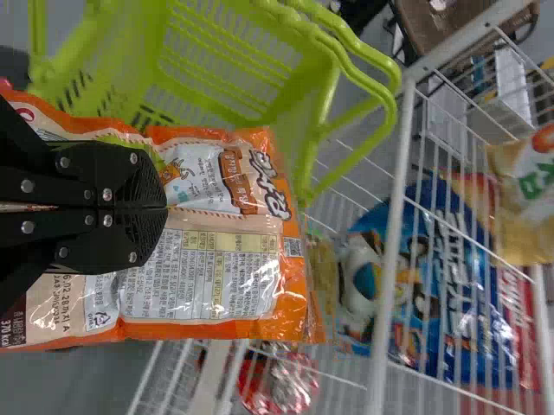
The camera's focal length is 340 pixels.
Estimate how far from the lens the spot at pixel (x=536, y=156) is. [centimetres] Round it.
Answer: Around 40 centimetres.
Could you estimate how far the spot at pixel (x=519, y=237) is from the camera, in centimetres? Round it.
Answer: About 40 centimetres.
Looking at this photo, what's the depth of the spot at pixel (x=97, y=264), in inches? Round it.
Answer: 5 inches, roughly.
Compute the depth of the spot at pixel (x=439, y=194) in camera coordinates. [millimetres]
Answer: The depth is 469 millimetres.
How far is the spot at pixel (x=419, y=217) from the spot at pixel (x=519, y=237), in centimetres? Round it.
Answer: Around 12 centimetres, point to point.
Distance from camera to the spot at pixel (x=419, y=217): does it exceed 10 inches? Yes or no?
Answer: Yes
